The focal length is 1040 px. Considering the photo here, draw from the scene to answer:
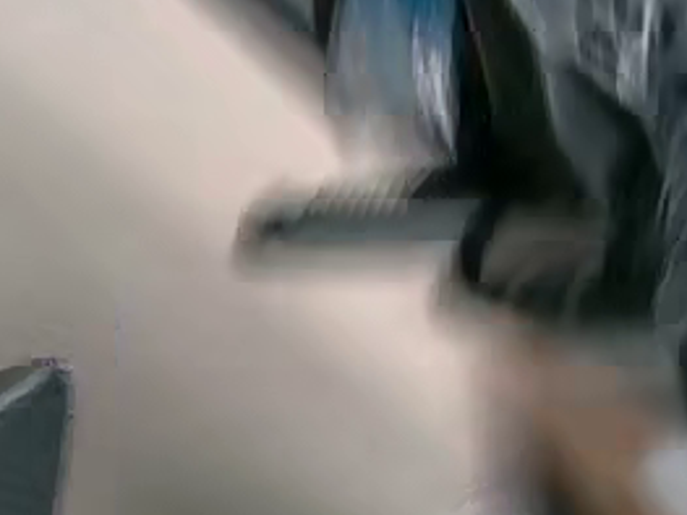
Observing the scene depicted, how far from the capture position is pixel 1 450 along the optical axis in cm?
7.8

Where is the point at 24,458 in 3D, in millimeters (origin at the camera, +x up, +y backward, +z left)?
(-17, -84, 27)

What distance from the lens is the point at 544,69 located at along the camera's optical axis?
131 millimetres

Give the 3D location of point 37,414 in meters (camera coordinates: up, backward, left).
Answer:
(-0.014, -0.089, 0.027)

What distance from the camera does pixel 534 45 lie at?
0.128 metres

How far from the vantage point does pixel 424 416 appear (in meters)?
0.295

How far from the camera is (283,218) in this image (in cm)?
16.1

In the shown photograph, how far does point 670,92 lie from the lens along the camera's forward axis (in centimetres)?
14.7

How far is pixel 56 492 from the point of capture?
94mm

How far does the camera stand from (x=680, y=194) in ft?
0.489

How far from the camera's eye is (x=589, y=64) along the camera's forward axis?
143 millimetres
